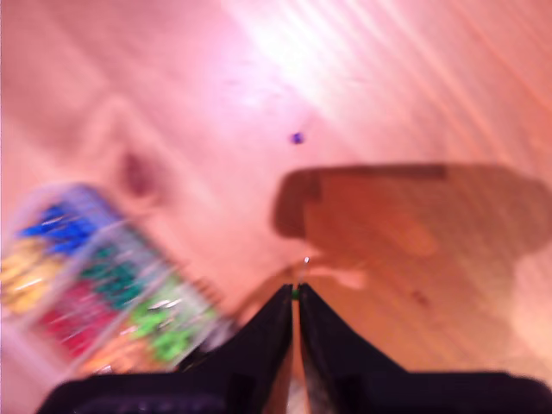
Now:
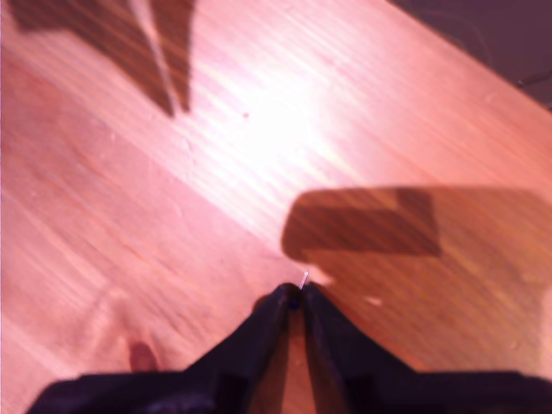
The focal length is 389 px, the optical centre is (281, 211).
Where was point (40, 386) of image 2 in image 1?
[22, 186]
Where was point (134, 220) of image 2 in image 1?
[145, 19]
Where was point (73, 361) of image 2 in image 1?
[62, 167]
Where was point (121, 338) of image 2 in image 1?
[111, 149]
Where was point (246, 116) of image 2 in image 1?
out of view
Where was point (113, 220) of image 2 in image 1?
[121, 15]
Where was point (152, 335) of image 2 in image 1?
[146, 149]
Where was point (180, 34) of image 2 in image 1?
out of view
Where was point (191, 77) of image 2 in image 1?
out of view
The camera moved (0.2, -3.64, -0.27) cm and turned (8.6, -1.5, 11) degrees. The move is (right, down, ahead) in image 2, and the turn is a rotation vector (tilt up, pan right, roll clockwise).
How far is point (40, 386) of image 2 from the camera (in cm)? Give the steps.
In image 1: (22, 186)
Lens distortion: small
Corrected for the turn = (22, 186) rotated by (-8.6, 1.5, -11) degrees = (39, 293)
Shift in y = 293 - 386 = -93 px
Pixels from centre = 293 - 211 = 82 px
Depth = (focal length × move down - pixels from centre × move ahead) / shift = (389 × (-3.64) - 82 × (-0.27)) / (-93) = (-1415.96 - (-22.14)) / (-93) = -1393.82 / (-93) = 15.0 cm
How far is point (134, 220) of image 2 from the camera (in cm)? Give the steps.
In image 1: (145, 19)
Lens distortion: small
Corrected for the turn = (145, 19) rotated by (-8.6, 1.5, -11) degrees = (137, 114)
Shift in y = 114 - 220 = -106 px
Pixels from centre = 114 - 211 = -97 px
Depth = (focal length × move down - pixels from centre × move ahead) / shift = (389 × (-3.64) - (-97) × (-0.27)) / (-106) = (-1415.96 - 26.19) / (-106) = -1442.15 / (-106) = 13.6 cm
